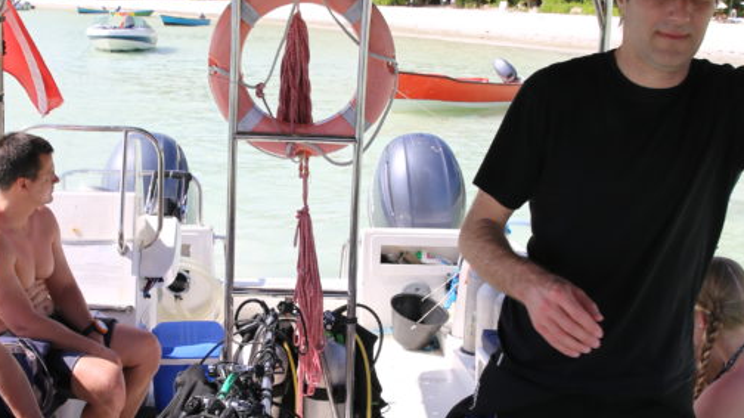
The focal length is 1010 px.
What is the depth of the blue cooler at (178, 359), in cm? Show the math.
Endpoints: (160, 323), (160, 412)
Physical size ≈ 36.3 cm
Size in pixels = 412 − 323 = 89 px
Distance from the camera = focal length × physical size ÷ size in pixels = 1010 × 36.3 ÷ 89 = 411.9 cm
